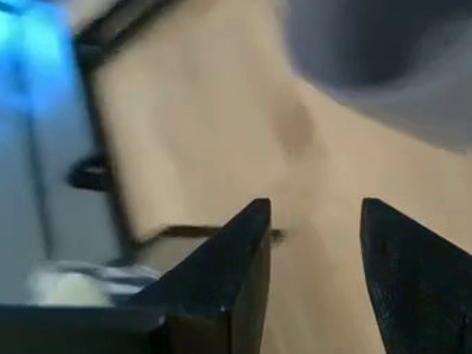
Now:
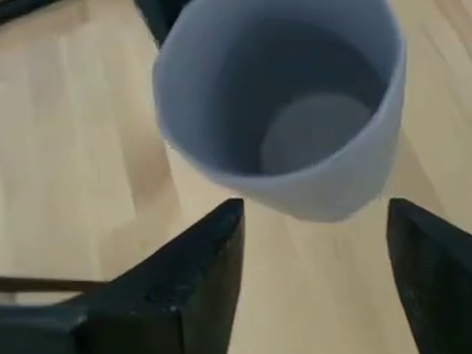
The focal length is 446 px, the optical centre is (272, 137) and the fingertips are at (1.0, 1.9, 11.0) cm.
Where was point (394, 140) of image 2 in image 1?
out of view
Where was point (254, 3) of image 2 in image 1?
out of view
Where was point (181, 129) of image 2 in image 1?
[312, 60]
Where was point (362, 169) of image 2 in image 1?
out of view
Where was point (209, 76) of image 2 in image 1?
[332, 11]
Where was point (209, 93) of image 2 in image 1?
[335, 28]
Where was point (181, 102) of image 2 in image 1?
[312, 37]
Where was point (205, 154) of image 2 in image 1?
[332, 74]
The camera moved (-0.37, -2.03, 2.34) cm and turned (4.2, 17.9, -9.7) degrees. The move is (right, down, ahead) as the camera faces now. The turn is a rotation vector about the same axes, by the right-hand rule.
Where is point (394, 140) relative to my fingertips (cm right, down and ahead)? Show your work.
Same point in image 1: out of view, so can't triangulate
Depth ≈ 18.8 cm
Right of the camera = (x − centre x) × depth / focal length = (394 − 272) × 18.8 / 446 = 5.1 cm
Down from the camera = (y − centre y) × depth / focal length = (140 − 137) × 18.8 / 446 = 0.1 cm
Offset = (right, down, depth) − fingertips = (5.1, 0.1, 18.8) − (1.0, 1.9, 11.0) = (4.1, -1.8, 7.8) cm
Would closing now pinch that exact spot? no
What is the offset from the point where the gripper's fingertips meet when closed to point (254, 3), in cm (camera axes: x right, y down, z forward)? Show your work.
Same point in image 1: out of view, so can't triangulate
Depth ≈ 18.7 cm
Right of the camera = (x − centre x) × depth / focal length = (254 − 272) × 18.7 / 446 = -0.8 cm
Down from the camera = (y − centre y) × depth / focal length = (3 − 137) × 18.7 / 446 = -5.6 cm
Offset = (right, down, depth) − fingertips = (-0.8, -5.6, 18.7) − (1.0, 1.9, 11.0) = (-1.8, -7.5, 7.7) cm
Would closing now pinch that exact spot? no
